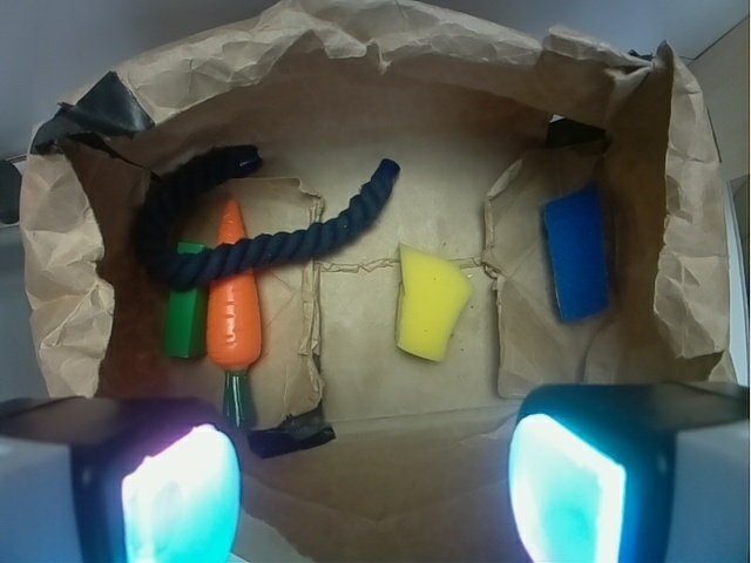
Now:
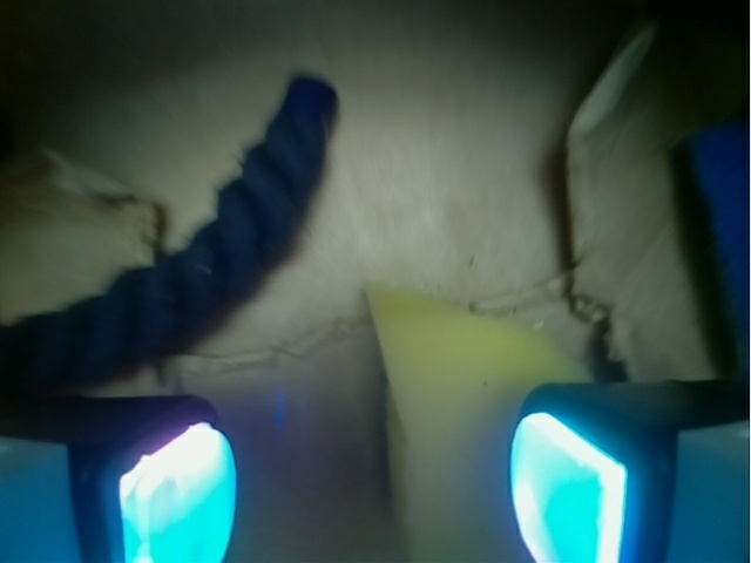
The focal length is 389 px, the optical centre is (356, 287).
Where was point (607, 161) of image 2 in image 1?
[508, 210]
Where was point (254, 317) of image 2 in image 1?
[352, 251]
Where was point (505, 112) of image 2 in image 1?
[468, 184]
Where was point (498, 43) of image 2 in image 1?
[470, 155]
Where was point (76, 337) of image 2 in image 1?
[298, 240]
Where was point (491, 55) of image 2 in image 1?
[466, 159]
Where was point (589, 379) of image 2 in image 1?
[488, 302]
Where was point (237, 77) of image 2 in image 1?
[361, 156]
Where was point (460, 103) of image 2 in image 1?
[450, 178]
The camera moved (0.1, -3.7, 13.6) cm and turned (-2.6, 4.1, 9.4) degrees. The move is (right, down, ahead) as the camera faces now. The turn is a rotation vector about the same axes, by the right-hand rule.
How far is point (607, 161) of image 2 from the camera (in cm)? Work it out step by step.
Same point in image 1: (508, 210)
Lens distortion: too large to triangulate
Depth by eye: about 9.3 cm
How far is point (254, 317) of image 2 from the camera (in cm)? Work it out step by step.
Same point in image 1: (352, 251)
Lens distortion: small
Without the rotation = (352, 251) rotated by (2.6, -4.1, -9.4) degrees = (317, 236)
Parallax in y = 236 - 317 = -81 px
Pixels from centre = 236 - 287 = -51 px
Depth = (focal length * move down - pixels from centre * move ahead) / parallax = (389 * (-3.7) - (-51) * 13.6) / (-81) = (-1439.3 - (-693.6)) / (-81) = -745.7 / (-81) = 9.2 cm
